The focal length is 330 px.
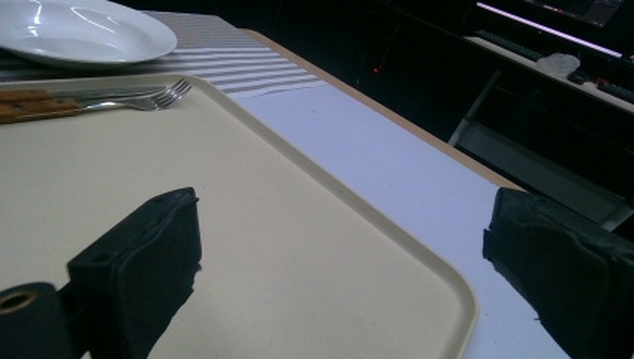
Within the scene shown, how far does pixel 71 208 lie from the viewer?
7.97 inches

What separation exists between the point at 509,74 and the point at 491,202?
0.960 meters

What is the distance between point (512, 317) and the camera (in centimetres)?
24.9

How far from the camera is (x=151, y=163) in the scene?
0.257m

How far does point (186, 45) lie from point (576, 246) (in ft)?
1.743

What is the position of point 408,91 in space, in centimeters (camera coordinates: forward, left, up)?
(180.8, -51.5, 48.6)

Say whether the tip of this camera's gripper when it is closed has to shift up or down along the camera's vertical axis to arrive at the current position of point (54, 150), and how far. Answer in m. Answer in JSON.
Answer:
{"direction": "up", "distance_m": 0.028}

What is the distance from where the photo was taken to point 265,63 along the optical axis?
0.528 metres

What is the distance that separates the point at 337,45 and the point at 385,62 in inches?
11.74

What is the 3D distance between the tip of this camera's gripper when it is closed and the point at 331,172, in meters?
0.194

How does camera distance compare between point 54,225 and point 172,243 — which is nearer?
point 172,243

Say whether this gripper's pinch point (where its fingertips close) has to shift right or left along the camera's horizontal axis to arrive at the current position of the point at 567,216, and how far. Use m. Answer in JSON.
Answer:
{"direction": "right", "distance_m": 0.045}

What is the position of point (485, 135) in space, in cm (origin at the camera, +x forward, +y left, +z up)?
(164.6, -85.8, 22.4)

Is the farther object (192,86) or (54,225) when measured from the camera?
(192,86)

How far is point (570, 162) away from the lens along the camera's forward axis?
1.484 meters

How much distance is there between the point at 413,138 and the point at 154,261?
1.473ft

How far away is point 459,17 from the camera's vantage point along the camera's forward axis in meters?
1.461

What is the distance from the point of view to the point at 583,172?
146.5cm

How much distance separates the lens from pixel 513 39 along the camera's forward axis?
4.820ft

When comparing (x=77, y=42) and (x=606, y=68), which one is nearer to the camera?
(x=77, y=42)

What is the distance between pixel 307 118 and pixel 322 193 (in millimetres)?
152

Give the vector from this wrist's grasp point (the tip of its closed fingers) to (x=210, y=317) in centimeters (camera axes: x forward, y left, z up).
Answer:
(6.4, 6.7, -6.9)

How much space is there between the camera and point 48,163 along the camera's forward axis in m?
0.224

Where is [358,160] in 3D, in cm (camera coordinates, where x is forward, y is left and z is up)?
(37.0, -4.7, 2.1)

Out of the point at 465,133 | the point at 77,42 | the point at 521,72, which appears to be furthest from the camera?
the point at 465,133

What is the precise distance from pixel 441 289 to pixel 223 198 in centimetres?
18.0

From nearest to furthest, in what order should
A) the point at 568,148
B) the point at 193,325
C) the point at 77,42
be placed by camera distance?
the point at 193,325
the point at 77,42
the point at 568,148
